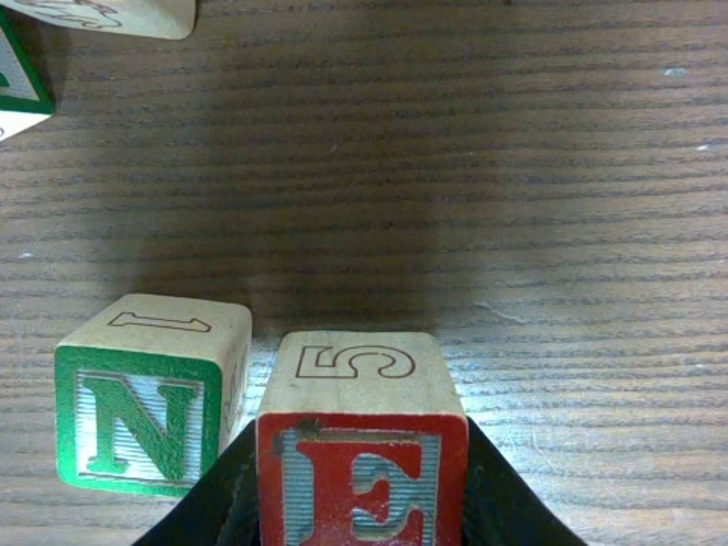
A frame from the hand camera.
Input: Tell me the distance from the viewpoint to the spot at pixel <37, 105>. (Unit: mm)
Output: 95 millimetres
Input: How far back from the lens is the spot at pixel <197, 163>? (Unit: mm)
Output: 105 millimetres
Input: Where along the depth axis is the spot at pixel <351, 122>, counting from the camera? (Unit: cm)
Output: 10.4 centimetres
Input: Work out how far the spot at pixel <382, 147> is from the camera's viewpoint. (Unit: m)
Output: 0.106 metres
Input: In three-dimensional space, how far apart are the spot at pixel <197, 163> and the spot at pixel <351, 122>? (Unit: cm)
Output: 3.4 centimetres
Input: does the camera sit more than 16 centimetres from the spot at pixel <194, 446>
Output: no
